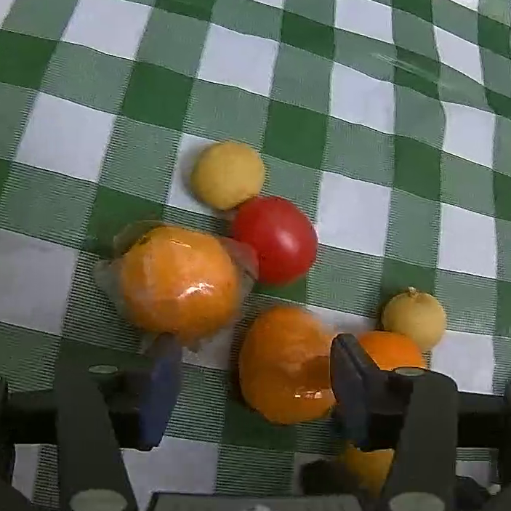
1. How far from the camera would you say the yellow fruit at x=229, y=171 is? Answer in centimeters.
It's about 19.7 centimeters away.
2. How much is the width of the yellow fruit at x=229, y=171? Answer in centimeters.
About 2.8 centimeters across.
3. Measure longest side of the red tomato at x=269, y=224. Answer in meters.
It's about 0.033 meters long.
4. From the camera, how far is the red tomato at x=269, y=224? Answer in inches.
Roughly 7.4 inches.
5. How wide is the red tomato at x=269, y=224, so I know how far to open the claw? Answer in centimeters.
roughly 2.3 centimeters
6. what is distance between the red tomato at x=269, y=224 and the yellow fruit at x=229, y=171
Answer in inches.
Around 1.0 inches.
